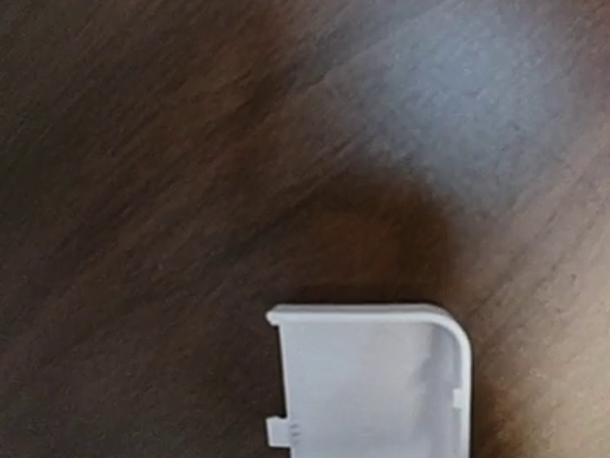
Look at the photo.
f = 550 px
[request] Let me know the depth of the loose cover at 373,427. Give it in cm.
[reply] Seen from the camera, the loose cover at 373,427 lies at a depth of 10.8cm.
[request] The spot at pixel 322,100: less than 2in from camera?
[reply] No.
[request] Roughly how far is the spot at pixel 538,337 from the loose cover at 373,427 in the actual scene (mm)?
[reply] The segment joining the spot at pixel 538,337 and the loose cover at 373,427 has a length of 38mm.
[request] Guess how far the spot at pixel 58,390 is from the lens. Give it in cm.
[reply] The estimated depth of the spot at pixel 58,390 from the camera is 12.3cm.
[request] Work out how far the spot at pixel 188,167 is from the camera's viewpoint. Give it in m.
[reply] In camera coordinates, the spot at pixel 188,167 has a depth of 0.110m.
